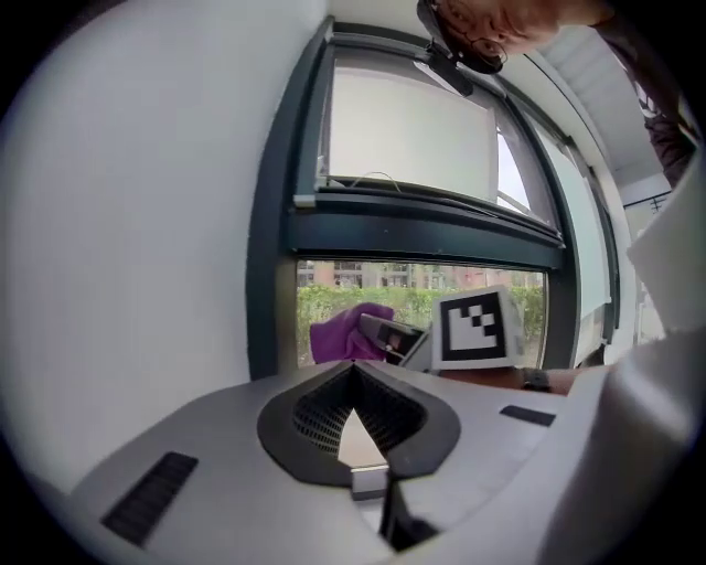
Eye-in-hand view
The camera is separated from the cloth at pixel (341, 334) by 9.5 in.
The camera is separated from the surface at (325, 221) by 9.5 in.
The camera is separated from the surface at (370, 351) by 8.5 in.
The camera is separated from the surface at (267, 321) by 7.6 in.
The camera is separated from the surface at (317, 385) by 2.8 in.
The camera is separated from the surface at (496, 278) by 14.9 in.
